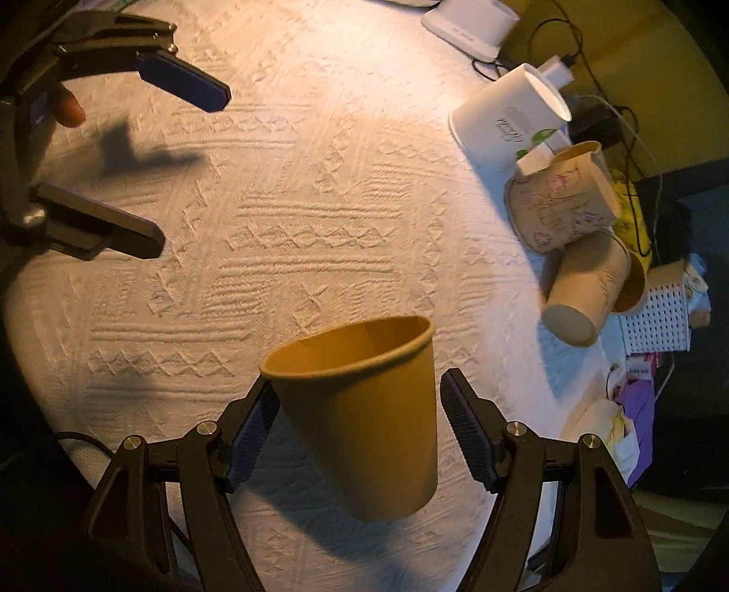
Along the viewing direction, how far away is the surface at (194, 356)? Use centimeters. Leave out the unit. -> 11.7
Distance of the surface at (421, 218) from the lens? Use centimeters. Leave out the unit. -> 16.6
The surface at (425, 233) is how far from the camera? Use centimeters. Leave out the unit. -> 16.6
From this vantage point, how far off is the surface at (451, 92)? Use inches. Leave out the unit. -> 7.6
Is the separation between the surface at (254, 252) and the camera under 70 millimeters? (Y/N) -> N
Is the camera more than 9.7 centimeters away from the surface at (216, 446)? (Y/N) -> N
